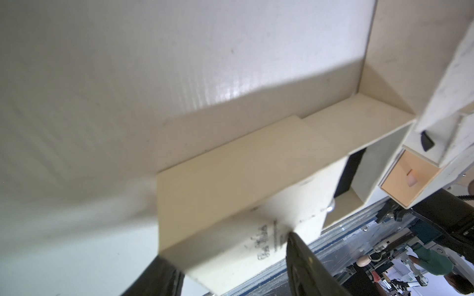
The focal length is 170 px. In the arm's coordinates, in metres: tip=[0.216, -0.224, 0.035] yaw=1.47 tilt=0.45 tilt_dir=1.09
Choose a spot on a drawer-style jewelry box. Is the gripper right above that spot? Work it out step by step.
Drawer-style jewelry box: pixel (230, 179)
Where the gripper would land: (235, 239)
Offset right in the image ≈ -0.002 m
Offset up in the image ≈ 0.047 m
Image right, in the arm's axes = (cos(yaw), sin(yaw)) = (cos(1.47), sin(1.47)) = (0.101, 0.995)
Image up, in the arm's axes = (-sin(yaw), cos(yaw)) = (-0.995, 0.101)
Move = offset right × image right + offset up × image up = -0.002 × (0.101, 0.995) + 0.047 × (-0.995, 0.101) = (-0.047, 0.003) m
Goal = tip + move = (0.216, -0.224) + (-0.047, 0.003) = (0.169, -0.221) m
Length of the move = √((-0.047)² + 0.003²) = 0.047 m
Lined up (within 0.02 m)? 0.047 ≥ 0.02, so no
